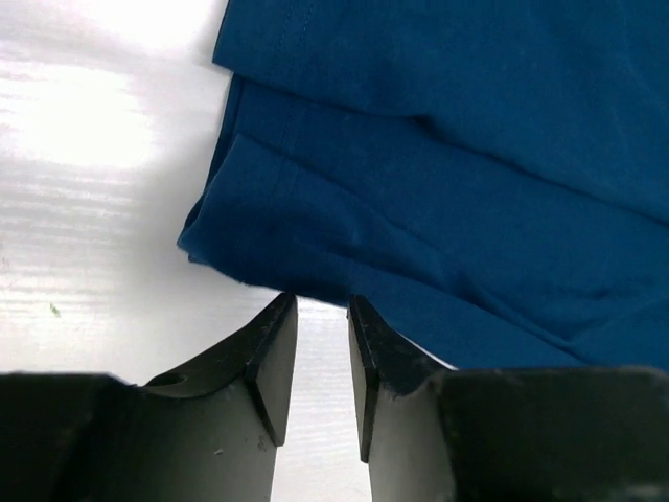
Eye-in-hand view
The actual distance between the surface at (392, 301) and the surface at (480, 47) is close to 114 mm.
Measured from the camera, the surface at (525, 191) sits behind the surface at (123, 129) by 60 mm.
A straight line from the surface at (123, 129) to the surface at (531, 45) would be 168 mm long.
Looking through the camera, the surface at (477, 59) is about 168 mm away.
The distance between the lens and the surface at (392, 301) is 189 mm.
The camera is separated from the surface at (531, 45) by 175 mm.
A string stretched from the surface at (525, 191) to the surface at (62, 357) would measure 216 mm.
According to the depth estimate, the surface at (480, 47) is 167 mm from the camera.
